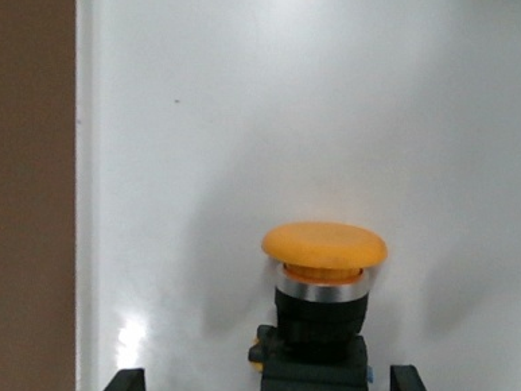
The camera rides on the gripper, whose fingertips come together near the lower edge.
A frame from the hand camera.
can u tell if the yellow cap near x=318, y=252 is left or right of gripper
right

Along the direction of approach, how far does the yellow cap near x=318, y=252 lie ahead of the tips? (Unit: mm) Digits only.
8

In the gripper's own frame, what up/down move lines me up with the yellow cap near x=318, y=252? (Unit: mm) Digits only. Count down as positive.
-40

